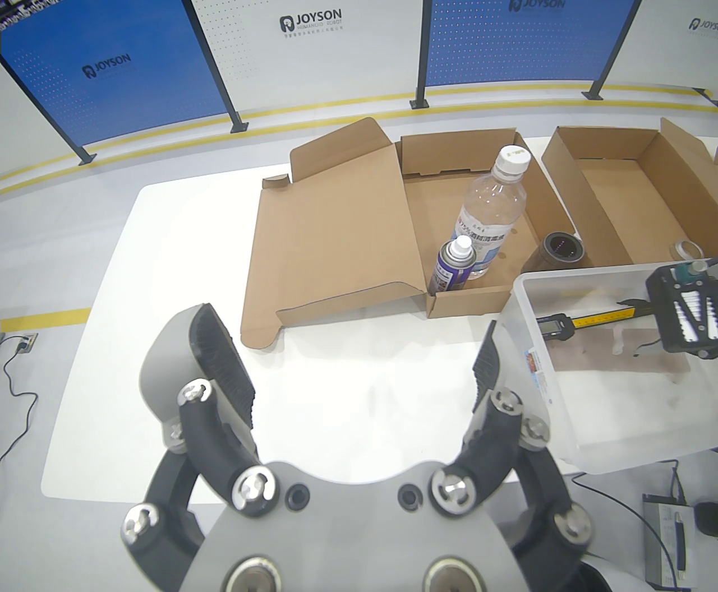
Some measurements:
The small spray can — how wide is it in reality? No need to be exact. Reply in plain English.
The small spray can is roughly 4 cm across.
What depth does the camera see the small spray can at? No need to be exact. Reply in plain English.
The small spray can sits 30 cm from the camera.
